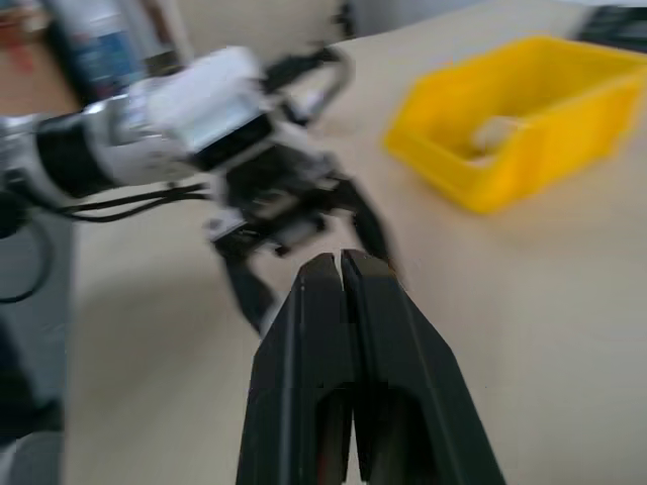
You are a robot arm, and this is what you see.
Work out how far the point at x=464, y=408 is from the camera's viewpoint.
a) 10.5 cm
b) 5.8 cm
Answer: b
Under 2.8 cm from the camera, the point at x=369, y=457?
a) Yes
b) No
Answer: b
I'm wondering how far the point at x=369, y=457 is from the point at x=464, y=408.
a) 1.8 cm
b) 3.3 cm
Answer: a
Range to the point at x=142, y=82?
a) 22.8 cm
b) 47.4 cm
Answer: a
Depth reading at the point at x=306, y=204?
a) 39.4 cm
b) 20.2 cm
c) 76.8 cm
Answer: b
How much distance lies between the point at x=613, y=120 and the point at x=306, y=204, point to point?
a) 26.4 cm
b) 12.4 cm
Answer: a
